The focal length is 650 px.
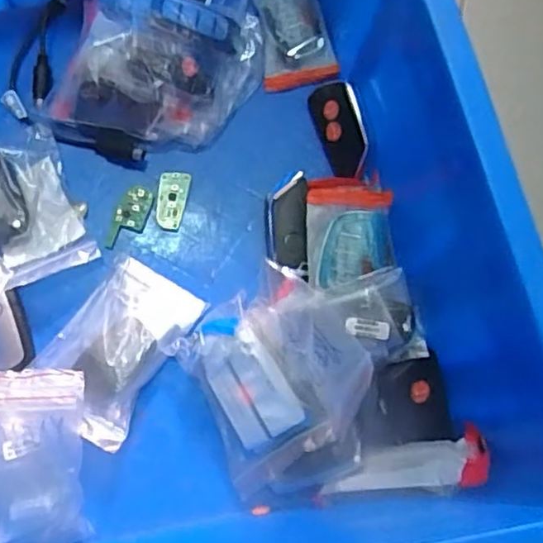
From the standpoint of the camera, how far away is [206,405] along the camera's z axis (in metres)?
0.43

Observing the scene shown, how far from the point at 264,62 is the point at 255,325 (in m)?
0.20

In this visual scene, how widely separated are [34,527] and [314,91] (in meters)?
0.34

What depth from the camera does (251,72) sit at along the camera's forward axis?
1.559ft

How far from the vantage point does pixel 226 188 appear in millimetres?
461

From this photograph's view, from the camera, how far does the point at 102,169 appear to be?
17.91 inches

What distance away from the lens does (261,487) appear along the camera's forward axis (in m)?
0.42

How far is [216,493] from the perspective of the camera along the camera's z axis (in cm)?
42.0

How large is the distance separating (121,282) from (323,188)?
15.1 centimetres

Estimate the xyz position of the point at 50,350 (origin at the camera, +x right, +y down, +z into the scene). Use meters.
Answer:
(-0.147, 0.051, 0.418)

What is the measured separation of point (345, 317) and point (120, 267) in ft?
0.51

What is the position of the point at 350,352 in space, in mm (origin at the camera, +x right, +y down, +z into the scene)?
(44, 46, 399)

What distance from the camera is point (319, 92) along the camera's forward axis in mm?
463

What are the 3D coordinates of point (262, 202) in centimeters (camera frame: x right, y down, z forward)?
(-0.9, -5.0, 45.7)

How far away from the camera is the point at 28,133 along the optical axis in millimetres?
451

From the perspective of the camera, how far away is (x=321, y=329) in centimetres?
40.4

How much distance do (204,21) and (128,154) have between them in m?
0.11

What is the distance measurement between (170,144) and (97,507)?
0.806ft
